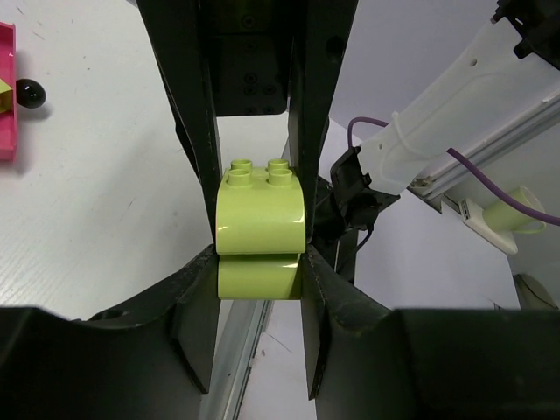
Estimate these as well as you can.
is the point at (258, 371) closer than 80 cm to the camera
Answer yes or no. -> Yes
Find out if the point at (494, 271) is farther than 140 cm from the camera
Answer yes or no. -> No
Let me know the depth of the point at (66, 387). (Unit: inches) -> 1.7
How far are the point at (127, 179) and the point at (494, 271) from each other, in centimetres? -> 81.3
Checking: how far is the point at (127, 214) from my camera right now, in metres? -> 0.388
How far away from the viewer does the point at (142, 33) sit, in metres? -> 0.551
